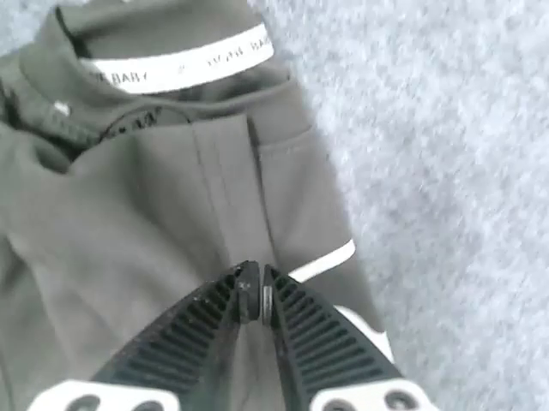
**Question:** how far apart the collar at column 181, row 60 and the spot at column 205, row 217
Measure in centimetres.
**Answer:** Approximately 5.5 centimetres.

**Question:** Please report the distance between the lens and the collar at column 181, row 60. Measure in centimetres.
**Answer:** 13.2 centimetres or so.

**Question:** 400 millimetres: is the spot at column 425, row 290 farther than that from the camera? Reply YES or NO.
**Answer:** NO

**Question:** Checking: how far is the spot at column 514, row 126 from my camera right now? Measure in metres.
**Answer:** That's 0.177 metres.

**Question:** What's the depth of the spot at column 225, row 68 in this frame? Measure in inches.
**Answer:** Approximately 5.4 inches.

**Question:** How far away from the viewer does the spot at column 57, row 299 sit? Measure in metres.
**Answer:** The spot at column 57, row 299 sits about 0.134 metres away.

